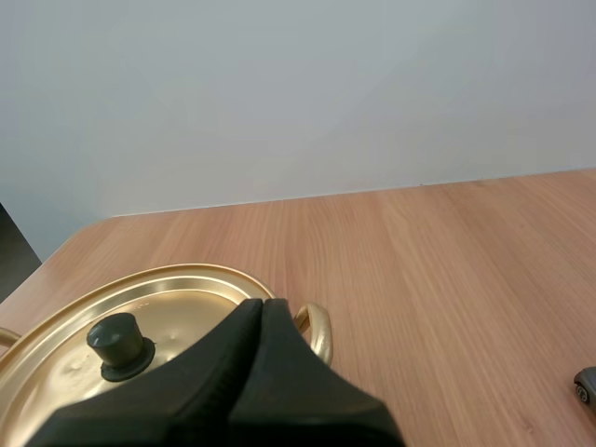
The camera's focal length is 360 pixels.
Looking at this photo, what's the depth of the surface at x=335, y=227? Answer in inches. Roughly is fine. 17 inches
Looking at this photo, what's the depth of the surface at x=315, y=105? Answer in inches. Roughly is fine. 17 inches
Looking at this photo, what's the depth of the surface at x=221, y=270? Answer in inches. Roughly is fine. 10 inches
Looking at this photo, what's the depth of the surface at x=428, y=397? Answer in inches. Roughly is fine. 9 inches
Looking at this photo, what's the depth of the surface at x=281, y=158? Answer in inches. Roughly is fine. 19 inches
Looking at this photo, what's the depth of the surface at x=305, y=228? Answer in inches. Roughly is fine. 17 inches
